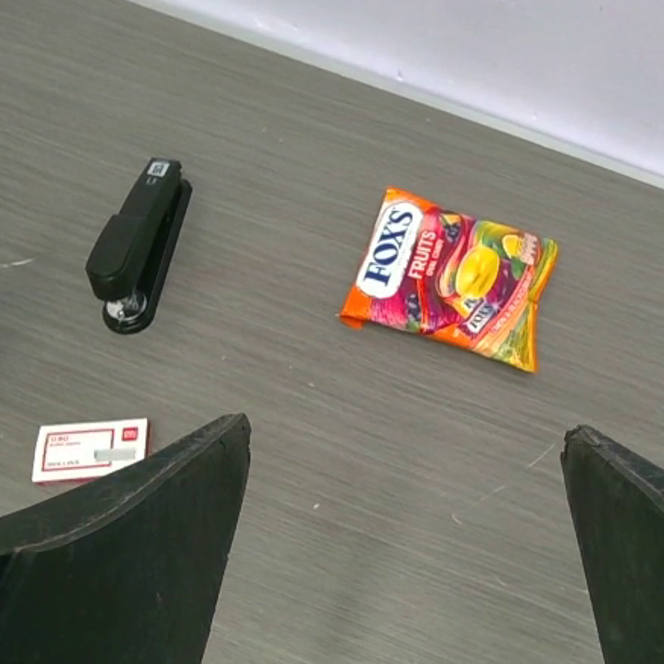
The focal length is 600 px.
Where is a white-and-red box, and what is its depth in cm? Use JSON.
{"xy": [87, 451], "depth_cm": 39.0}
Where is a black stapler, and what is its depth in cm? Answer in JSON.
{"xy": [128, 266], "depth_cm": 40.8}
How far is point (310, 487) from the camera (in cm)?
40.7
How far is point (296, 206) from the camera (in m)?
0.520
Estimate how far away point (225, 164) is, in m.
0.533
